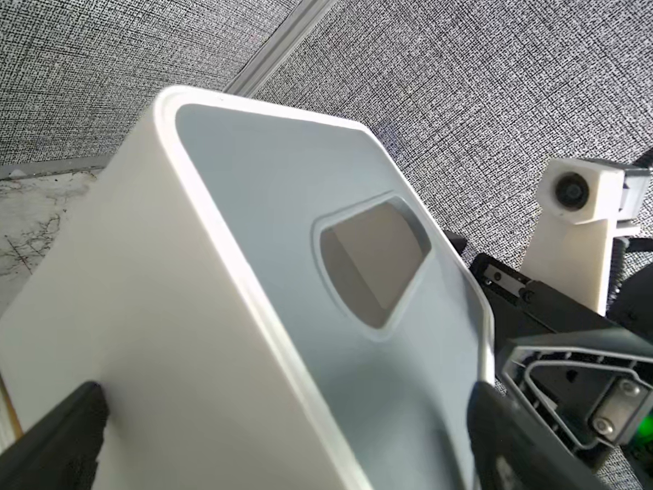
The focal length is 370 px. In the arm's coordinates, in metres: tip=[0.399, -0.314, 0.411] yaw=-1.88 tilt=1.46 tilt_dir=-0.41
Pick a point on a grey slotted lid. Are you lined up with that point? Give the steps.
Grey slotted lid: pixel (309, 210)
Going straight down, the gripper lands at: (279, 399)
Gap right in the image ≈ -0.011 m, after correcting for the viewing angle (in raw pixels, the point is right of the landing spot)
Gap up in the image ≈ 0.041 m
Image right, in the arm's axes = (cos(yaw), sin(yaw)) = (cos(-1.88), sin(-1.88)) = (-0.304, -0.953)
Image up, in the arm's axes = (-sin(yaw), cos(yaw)) = (0.953, -0.304)
Move = gap right * image right + gap up * image up = -0.011 * (-0.304, -0.953) + 0.041 * (0.953, -0.304) = (0.042, -0.002) m
Goal = tip + move = (0.399, -0.314) + (0.042, -0.002) = (0.441, -0.316) m
Distance to move = sqrt(0.042^2 + (-0.002)^2) = 0.042 m
Lined up (within 0.02 m)? 0.042 >= 0.02, so no
